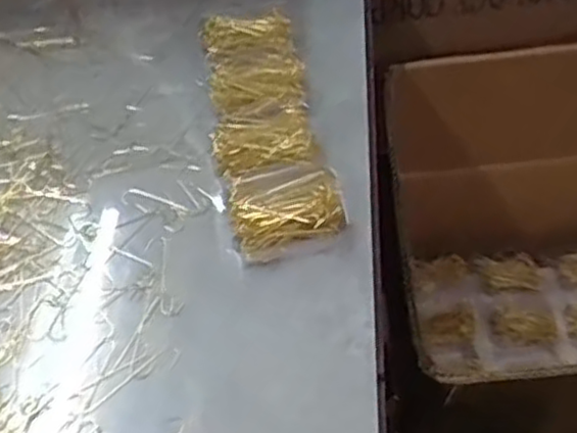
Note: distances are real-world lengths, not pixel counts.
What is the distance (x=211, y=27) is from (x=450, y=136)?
32.0 cm

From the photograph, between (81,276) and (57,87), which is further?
(57,87)

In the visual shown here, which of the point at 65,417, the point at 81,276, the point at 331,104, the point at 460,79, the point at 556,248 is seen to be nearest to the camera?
the point at 65,417

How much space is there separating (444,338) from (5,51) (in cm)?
55.0

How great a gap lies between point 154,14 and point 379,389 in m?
0.41

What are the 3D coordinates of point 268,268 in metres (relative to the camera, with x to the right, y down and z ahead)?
(-0.013, 0.033, 0.468)

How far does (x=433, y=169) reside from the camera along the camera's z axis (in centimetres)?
86.1

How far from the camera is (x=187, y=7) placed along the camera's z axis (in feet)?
2.17

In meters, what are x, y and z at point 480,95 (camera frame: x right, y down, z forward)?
(0.195, -0.123, 0.737)

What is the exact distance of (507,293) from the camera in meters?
0.86

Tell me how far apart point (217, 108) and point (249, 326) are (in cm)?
19.1

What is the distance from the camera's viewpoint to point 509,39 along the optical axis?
87.2 centimetres

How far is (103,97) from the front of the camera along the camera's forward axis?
60.5cm

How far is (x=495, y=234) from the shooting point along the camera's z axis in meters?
0.92

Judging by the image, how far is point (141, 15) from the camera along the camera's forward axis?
2.195 ft

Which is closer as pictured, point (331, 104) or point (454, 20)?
point (331, 104)

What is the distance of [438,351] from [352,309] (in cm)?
43.0

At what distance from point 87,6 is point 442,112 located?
0.37m

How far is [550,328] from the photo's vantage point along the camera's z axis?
83.5 centimetres

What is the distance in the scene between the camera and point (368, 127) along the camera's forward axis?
54.5 centimetres

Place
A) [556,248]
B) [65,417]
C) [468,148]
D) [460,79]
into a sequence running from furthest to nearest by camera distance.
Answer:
[556,248] > [468,148] > [460,79] > [65,417]

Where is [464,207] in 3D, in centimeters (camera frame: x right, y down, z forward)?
(21.1, -1.0, 87.4)

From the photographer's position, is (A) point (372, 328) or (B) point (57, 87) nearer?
(A) point (372, 328)
